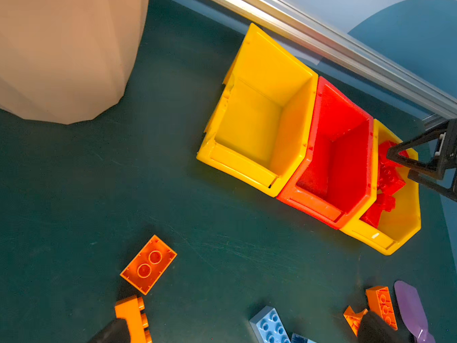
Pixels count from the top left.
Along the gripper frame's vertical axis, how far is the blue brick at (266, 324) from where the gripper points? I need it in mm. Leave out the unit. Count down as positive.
+166

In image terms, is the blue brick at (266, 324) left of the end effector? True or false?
false

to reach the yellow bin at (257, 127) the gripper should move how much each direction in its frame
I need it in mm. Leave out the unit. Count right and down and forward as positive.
+33, -17, +302

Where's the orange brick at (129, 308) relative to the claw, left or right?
left

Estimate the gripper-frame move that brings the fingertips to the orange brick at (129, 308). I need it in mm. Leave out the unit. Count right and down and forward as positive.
-101, +94, +86

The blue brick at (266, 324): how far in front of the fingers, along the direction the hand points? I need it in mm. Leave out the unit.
120

